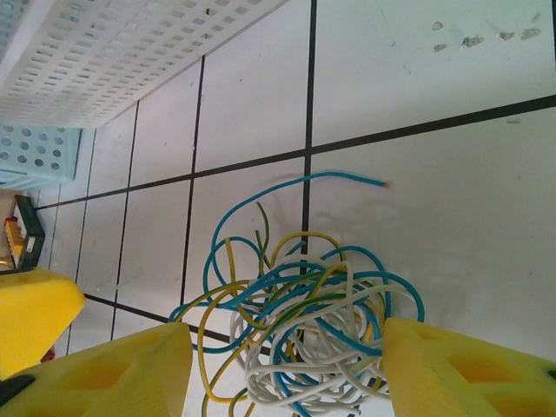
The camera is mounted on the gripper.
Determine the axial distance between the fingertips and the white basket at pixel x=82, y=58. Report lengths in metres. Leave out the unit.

0.160

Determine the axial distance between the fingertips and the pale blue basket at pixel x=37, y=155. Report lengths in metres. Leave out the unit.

0.294

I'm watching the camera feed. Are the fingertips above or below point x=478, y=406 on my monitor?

above

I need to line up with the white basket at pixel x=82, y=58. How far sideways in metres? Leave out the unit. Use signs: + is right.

-0.123

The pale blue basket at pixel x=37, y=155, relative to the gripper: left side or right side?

left

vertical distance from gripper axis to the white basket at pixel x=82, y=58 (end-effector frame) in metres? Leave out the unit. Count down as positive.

-0.064

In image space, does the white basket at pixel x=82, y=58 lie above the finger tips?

yes

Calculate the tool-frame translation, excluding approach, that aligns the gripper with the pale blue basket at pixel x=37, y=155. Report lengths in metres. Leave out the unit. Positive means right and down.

[-0.268, 0.039]

